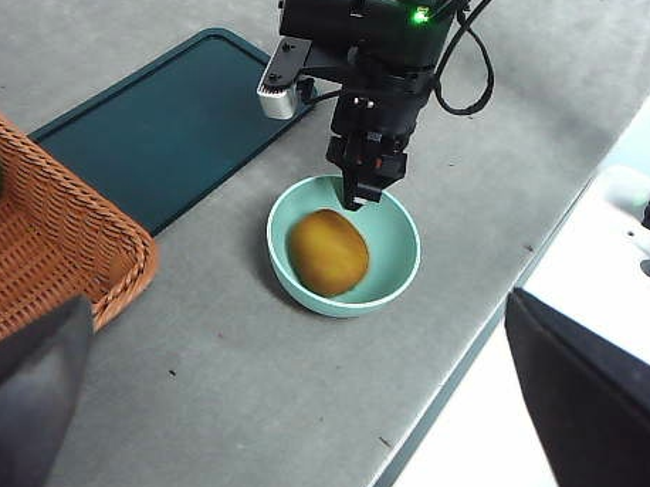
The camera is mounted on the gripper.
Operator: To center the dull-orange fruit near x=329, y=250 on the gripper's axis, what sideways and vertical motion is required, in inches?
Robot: It's 0.8 in right and 6.9 in down.
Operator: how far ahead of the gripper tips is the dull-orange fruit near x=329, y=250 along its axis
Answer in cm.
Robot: Estimated 33.9 cm.
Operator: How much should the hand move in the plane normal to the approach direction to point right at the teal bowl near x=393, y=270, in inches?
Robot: Shift 2.8 in right and 7.6 in down.
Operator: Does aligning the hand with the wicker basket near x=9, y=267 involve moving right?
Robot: no
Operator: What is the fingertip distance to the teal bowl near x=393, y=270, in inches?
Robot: It measures 15.6 in.
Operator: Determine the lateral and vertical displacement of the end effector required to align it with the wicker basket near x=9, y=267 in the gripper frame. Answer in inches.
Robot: Shift 9.0 in left and 7.4 in down.
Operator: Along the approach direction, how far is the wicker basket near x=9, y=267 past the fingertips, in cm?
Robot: The wicker basket near x=9, y=267: 33.8 cm.
